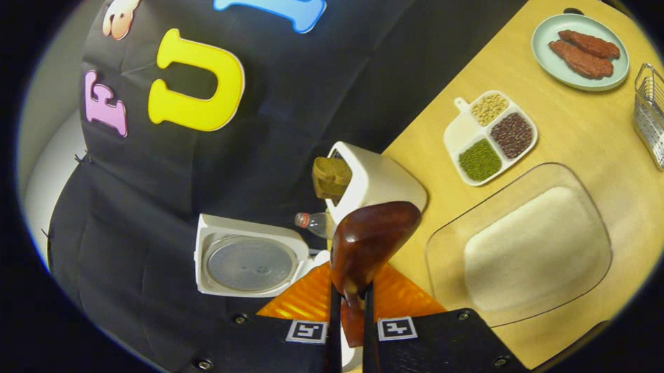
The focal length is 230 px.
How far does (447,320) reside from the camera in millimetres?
65

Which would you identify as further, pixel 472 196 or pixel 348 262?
pixel 472 196

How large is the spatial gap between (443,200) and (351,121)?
34.0 cm

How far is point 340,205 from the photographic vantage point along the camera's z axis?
1.337 ft

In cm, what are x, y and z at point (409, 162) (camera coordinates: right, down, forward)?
(18.7, -6.5, 51.5)

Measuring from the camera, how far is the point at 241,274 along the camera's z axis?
396 mm

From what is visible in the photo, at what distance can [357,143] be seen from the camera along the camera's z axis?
2.087 feet

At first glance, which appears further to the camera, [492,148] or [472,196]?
[472,196]

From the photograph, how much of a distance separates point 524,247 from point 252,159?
69.3 cm

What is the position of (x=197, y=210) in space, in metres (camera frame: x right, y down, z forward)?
(-0.512, 0.114, 0.738)

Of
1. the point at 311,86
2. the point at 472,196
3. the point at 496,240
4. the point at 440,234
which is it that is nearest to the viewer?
the point at 496,240

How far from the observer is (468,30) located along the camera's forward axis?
1.131 feet

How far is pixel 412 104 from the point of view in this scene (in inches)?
21.14

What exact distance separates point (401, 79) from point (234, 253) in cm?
58.0

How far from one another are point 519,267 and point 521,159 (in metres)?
0.192

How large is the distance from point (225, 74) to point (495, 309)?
0.768 metres

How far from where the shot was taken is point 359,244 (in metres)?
0.076

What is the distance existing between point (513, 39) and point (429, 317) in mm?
563

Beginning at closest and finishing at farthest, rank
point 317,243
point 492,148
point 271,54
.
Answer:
1. point 492,148
2. point 271,54
3. point 317,243

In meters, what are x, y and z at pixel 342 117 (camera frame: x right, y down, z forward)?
(0.027, -0.209, 0.573)

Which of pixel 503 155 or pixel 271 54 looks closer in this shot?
pixel 503 155

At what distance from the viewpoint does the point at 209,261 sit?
356 millimetres

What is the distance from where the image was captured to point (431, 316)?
7.0 cm
